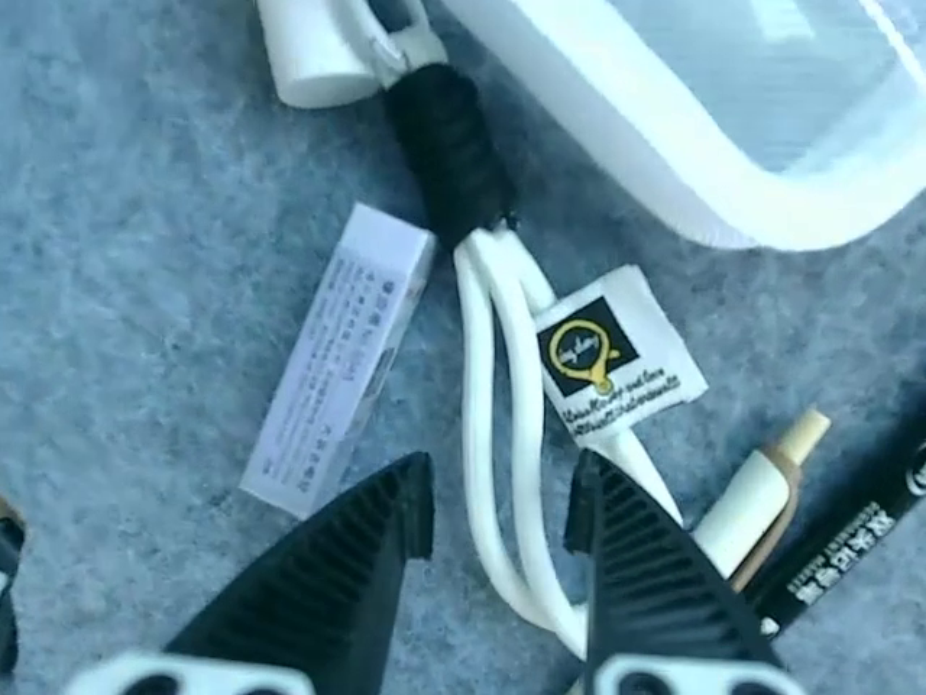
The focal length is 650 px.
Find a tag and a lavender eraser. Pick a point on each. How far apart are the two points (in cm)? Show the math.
Tag: pixel (615, 355), depth ≈ 12.7 cm
Lavender eraser: pixel (340, 364), depth ≈ 12.3 cm
Gap across the image ≈ 5.3 cm
Depth gap = 12.7 − 12.3 = 0.4 cm
Total distance = √(gap across the image² + depth gap²) = √(5.3² + 0.4²) = 5.3 cm
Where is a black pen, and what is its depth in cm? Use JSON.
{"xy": [854, 537], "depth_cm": 13.0}
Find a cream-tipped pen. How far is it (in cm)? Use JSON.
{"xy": [753, 485], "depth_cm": 13.0}
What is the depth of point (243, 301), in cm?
13.7
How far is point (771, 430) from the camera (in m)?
0.136
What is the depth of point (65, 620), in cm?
14.6
